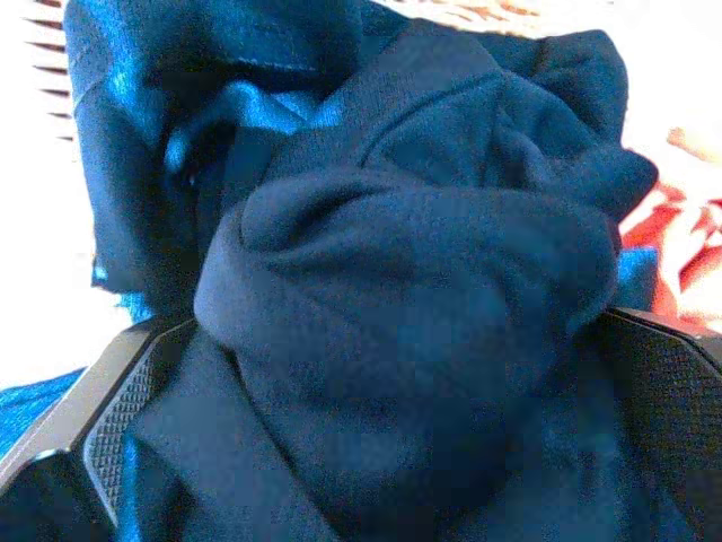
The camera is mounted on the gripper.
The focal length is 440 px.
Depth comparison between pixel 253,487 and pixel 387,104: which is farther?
pixel 387,104
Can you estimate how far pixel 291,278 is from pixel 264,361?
0.015 metres
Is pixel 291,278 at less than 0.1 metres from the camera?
yes
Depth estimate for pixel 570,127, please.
0.111 metres
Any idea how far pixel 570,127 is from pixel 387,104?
0.051 metres
